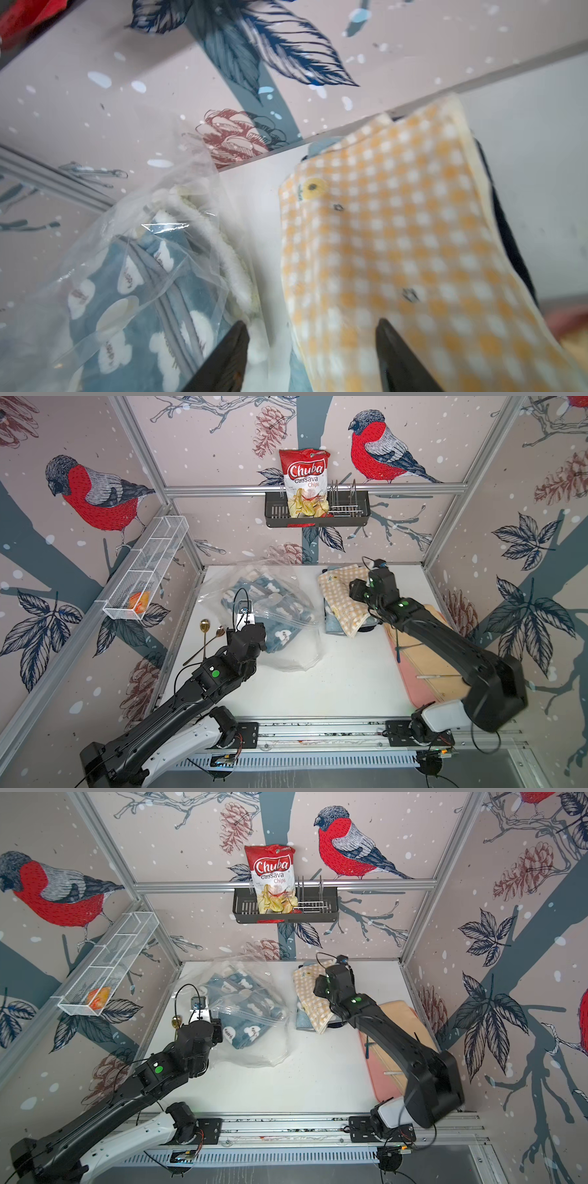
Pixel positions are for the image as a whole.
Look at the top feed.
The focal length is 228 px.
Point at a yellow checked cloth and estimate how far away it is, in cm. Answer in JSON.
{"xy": [385, 228], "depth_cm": 24.5}
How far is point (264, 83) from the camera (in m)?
0.424
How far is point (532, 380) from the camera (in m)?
0.145
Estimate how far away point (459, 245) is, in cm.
20.6
